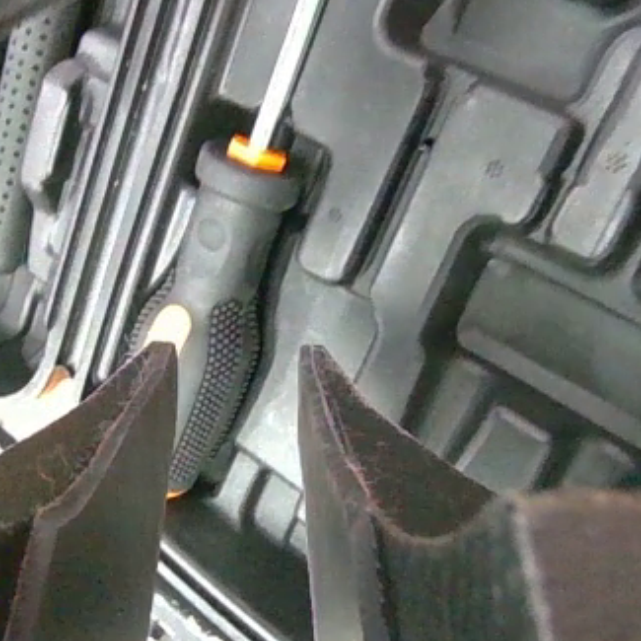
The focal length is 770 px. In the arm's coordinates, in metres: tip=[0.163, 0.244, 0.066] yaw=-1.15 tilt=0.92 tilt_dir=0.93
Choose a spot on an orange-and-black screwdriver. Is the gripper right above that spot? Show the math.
Orange-and-black screwdriver: at (202, 308)
Where the gripper would land: (331, 331)
Gap right in the image ≈ -0.026 m
Gap up in the image ≈ 0.005 m
Image right, in the arm's axes = (cos(yaw), sin(yaw)) = (cos(-1.15), sin(-1.15)) = (0.408, -0.913)
Image up, in the arm's axes = (-sin(yaw), cos(yaw)) = (0.913, 0.408)
Move = gap right × image right + gap up × image up = -0.026 × (0.408, -0.913) + 0.005 × (0.913, 0.408) = (-0.006, 0.026) m
Goal = tip + move = (0.163, 0.244) + (-0.006, 0.026) = (0.157, 0.270) m
Length of the move = √((-0.006)² + 0.026²) = 0.027 m
Lined up (within 0.02 m)? 0.027 ≥ 0.02, so no
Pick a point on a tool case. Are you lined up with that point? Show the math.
Tool case: at (596, 121)
Where the gripper would land: (331, 331)
Gap right in the image ≈ 0.058 m
Gap up in the image ≈ 0.046 m
Image right, in the arm's axes = (cos(yaw), sin(yaw)) = (cos(-1.15), sin(-1.15)) = (0.408, -0.913)
Image up, in the arm's axes = (-sin(yaw), cos(yaw)) = (0.913, 0.408)
Move = gap right × image right + gap up × image up = 0.058 × (0.408, -0.913) + 0.046 × (0.913, 0.408) = (0.066, -0.034) m
Goal = tip + move = (0.163, 0.244) + (0.066, -0.034) = (0.229, 0.210) m
Length of the move = √(0.066² + (-0.034)²) = 0.074 m
Lined up (within 0.02 m)? 0.074 ≥ 0.02, so no
